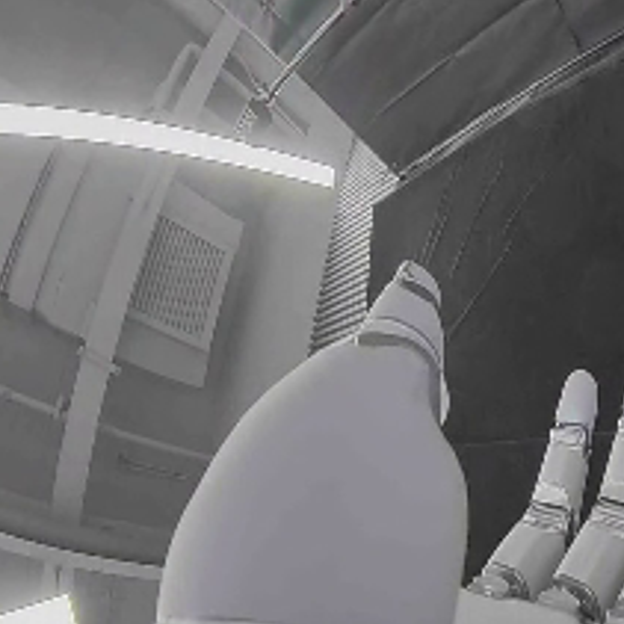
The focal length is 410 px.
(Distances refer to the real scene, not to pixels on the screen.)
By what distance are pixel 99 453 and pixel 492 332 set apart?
225.6 cm

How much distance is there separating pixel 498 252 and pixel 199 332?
1900mm

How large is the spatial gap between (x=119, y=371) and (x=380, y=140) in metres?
1.66

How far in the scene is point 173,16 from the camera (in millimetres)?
2663

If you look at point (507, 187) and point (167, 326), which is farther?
point (167, 326)

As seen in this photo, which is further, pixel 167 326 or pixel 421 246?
pixel 167 326

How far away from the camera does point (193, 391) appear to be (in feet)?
8.11

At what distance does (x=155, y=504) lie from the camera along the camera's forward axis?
233.9 cm

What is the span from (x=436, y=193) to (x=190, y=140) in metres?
1.13

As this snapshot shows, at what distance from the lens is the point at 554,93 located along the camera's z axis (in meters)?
0.98

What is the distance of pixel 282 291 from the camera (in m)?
2.49

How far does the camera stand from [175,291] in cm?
247.3

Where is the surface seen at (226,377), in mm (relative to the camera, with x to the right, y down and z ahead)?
(-535, 308, 2525)

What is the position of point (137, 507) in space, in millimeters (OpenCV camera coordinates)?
(-1102, 883, 2306)

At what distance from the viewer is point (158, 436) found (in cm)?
239.0

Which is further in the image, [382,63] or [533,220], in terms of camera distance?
[382,63]

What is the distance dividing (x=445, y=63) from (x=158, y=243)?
73.71 inches

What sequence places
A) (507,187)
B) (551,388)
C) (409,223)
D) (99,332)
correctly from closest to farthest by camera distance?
(551,388), (507,187), (409,223), (99,332)

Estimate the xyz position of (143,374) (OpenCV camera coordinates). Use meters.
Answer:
(-1.021, 0.270, 2.397)

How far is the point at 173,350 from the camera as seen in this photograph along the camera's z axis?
245.4 centimetres

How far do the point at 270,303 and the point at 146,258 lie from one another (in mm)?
792

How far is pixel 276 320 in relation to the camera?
8.252ft

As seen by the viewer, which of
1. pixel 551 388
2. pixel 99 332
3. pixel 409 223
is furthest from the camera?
pixel 99 332
